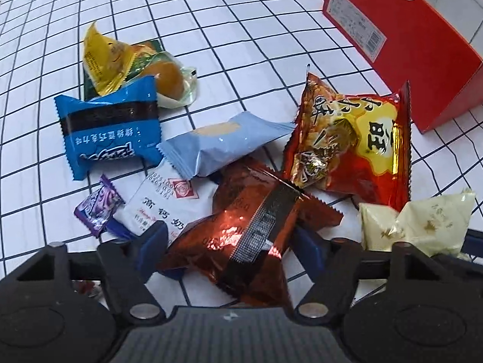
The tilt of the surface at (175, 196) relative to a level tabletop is 3 degrees.
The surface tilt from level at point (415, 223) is 49 degrees.
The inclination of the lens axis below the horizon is 66 degrees.
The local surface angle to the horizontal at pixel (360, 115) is 4 degrees.
